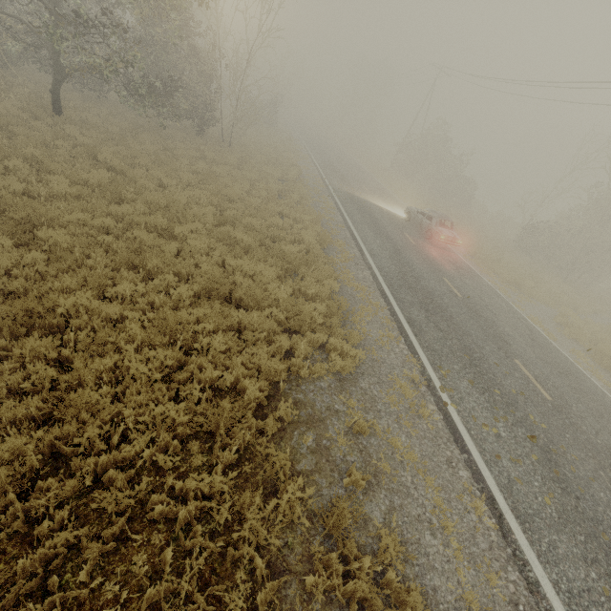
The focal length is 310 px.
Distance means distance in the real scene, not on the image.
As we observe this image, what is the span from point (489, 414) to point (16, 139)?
17054mm

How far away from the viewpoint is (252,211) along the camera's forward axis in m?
12.2

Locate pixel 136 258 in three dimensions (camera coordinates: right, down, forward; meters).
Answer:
(-4.11, -1.15, 7.40)

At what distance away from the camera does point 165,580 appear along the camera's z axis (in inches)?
137

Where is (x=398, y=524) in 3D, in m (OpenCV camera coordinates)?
(1.41, 3.33, 4.64)

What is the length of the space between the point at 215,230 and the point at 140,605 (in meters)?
8.95

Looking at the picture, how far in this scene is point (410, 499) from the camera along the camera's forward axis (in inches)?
198

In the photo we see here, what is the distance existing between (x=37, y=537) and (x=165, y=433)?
157 centimetres

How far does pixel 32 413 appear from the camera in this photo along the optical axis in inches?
162

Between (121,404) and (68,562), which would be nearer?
(68,562)

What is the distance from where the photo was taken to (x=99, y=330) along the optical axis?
5.11 metres

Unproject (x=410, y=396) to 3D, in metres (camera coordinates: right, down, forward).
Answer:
(2.36, 2.06, 6.91)

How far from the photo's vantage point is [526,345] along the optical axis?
424 inches

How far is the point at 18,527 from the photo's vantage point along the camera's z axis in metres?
3.22

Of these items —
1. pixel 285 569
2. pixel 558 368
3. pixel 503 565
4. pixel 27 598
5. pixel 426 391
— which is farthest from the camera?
pixel 558 368

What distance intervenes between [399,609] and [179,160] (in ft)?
55.3

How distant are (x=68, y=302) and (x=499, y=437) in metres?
8.96

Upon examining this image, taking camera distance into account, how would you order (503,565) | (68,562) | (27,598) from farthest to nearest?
(503,565), (68,562), (27,598)

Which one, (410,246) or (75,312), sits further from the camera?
(410,246)

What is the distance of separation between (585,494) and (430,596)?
438cm

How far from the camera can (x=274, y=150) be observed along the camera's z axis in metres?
25.1

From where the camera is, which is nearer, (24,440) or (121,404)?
(24,440)
